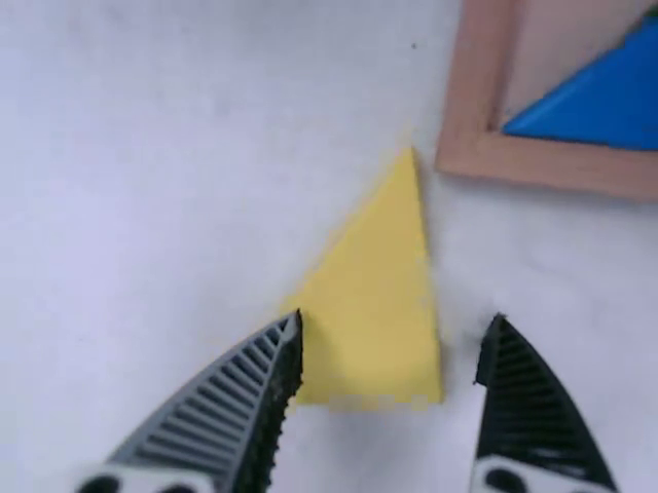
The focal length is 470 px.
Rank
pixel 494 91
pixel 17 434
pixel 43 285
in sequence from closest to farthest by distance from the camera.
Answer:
pixel 494 91, pixel 43 285, pixel 17 434

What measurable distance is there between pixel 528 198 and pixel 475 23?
0.046 m

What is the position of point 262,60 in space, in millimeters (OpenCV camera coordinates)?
(-14, -44, 115)

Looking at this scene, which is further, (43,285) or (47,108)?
(43,285)

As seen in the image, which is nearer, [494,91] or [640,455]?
[494,91]

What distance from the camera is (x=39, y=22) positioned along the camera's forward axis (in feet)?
0.395

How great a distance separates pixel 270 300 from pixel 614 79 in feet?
0.331

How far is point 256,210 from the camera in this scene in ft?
0.431

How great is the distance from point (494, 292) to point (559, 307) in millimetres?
18

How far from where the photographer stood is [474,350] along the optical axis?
137 millimetres

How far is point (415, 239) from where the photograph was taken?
125 mm

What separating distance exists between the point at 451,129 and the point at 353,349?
69 mm

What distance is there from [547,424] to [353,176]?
0.234 feet

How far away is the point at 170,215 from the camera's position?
0.135 m

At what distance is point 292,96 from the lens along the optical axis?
0.117 meters

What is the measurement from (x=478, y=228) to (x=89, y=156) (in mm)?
110

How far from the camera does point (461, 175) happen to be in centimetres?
10.9

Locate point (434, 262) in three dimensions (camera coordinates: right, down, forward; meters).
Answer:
(0.032, 0.006, 0.130)

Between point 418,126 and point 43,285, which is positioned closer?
point 418,126

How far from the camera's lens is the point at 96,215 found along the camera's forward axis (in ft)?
0.463

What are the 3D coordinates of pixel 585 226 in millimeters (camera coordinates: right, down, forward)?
(68, -4, 119)

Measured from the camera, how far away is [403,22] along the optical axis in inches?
4.27

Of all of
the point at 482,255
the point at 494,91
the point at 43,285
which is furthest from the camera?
the point at 43,285
